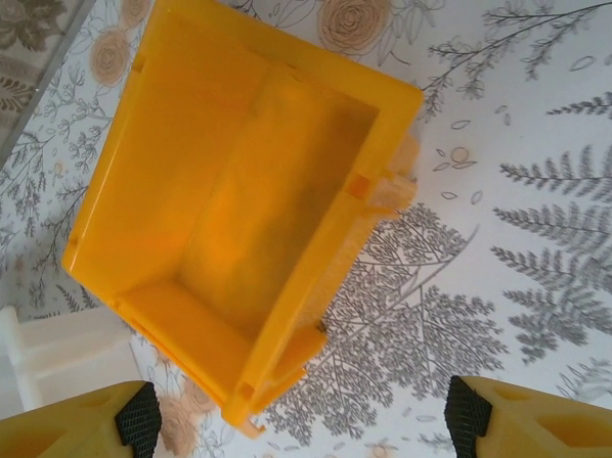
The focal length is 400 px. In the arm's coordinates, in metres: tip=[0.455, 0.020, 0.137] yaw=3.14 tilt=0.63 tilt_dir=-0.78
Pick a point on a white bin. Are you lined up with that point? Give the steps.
White bin: at (29, 358)
Going straight down, the gripper lands at: (410, 311)
Error right in the image ≈ -0.190 m
Error up in the image ≈ -0.025 m
Image right, in the arm's axes = (cos(yaw), sin(yaw)) = (cos(3.14), sin(3.14)) = (-1.000, 0.002)
Image up, in the arm's axes = (-sin(yaw), cos(yaw)) = (-0.002, -1.000)
Move = error right × image right + error up × image up = -0.190 × (-1.000, 0.002) + (-0.025) × (-0.002, -1.000) = (0.190, 0.025) m
Goal = tip + move = (0.455, 0.020) + (0.190, 0.025) = (0.645, 0.045) m
Length of the move = √(0.190² + 0.025²) = 0.192 m
Lined up (within 0.02 m)? 0.192 ≥ 0.02, so no
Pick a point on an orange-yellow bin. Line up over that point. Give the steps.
Orange-yellow bin: at (244, 194)
Going straight down, the gripper lands at: (410, 311)
Error right in the image ≈ -0.096 m
Error up in the image ≈ 0.065 m
Image right, in the arm's axes = (cos(yaw), sin(yaw)) = (cos(3.14), sin(3.14)) = (-1.000, 0.002)
Image up, in the arm's axes = (-sin(yaw), cos(yaw)) = (-0.002, -1.000)
Move = error right × image right + error up × image up = -0.096 × (-1.000, 0.002) + 0.065 × (-0.002, -1.000) = (0.096, -0.065) m
Goal = tip + move = (0.455, 0.020) + (0.096, -0.065) = (0.551, -0.045) m
Length of the move = √(0.096² + (-0.065)²) = 0.116 m
Already lined up (within 0.02 m)? 0.116 ≥ 0.02, so no
